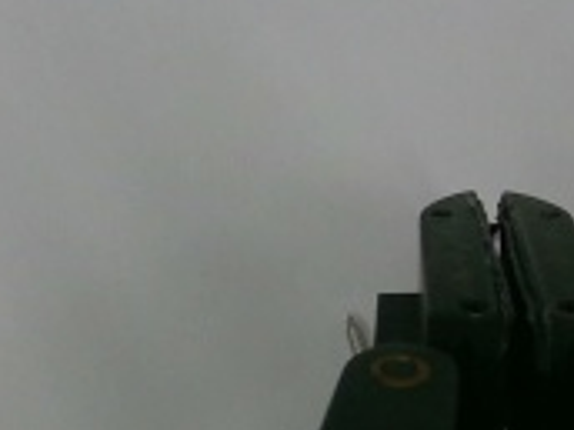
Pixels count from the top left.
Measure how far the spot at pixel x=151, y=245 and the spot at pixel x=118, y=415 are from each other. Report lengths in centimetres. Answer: The distance is about 3.2 cm.
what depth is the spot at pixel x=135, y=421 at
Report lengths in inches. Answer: Depth: 5.5 in.
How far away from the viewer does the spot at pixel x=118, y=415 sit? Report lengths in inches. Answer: Close to 5.6 in.
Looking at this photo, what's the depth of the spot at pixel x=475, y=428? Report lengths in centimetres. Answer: It's about 7.5 cm away.
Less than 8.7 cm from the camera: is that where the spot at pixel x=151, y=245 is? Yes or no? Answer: No
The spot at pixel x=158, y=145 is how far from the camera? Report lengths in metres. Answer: About 0.149 m.
